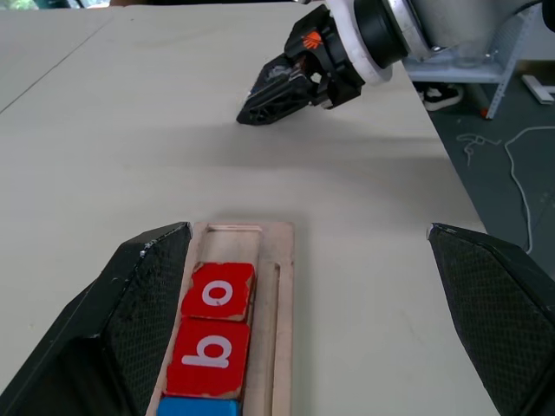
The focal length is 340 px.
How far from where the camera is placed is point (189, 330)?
14.9cm

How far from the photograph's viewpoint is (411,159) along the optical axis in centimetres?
24.5

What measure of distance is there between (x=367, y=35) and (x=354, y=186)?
9.3cm

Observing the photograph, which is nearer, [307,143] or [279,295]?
[279,295]

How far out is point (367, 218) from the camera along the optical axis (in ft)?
0.676

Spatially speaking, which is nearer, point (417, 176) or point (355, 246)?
point (355, 246)

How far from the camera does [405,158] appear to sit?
0.247 meters

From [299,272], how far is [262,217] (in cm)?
4.5

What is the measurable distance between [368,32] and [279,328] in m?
0.177

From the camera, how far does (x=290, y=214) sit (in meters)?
0.210

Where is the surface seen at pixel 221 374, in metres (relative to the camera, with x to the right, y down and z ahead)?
(-0.022, 0.066, 0.136)

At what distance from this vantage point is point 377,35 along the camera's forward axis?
8.03 inches

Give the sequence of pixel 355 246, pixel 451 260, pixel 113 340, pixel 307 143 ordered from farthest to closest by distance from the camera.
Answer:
pixel 307 143 > pixel 355 246 > pixel 451 260 > pixel 113 340

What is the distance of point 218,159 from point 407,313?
161mm

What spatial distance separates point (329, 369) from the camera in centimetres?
14.5

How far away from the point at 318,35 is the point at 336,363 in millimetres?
192

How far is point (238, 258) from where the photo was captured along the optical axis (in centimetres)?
18.6

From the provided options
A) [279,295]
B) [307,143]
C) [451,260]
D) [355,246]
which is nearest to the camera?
[451,260]

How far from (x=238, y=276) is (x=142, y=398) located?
9.9 centimetres

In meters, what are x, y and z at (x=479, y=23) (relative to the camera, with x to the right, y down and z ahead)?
(0.110, -0.101, 0.185)

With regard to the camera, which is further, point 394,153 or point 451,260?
point 394,153

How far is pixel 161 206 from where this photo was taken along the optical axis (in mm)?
218

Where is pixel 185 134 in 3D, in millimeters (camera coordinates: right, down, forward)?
(-74, -59, 275)
